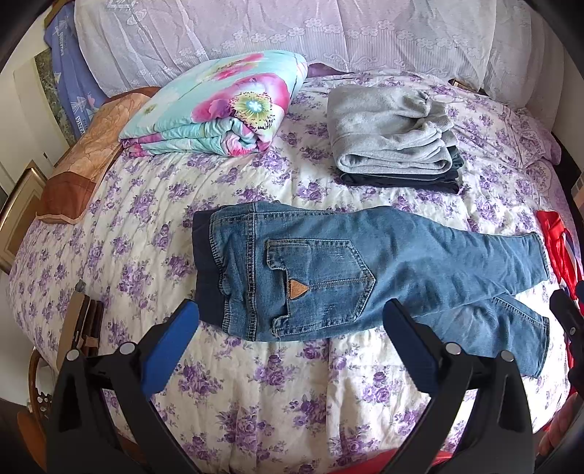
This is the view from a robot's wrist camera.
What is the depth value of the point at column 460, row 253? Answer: 10.5 inches.
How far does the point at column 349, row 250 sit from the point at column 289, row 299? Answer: 3.6 inches.
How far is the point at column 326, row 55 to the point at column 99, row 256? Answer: 32.3 inches.
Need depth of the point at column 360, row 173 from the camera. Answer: 13.9 inches.
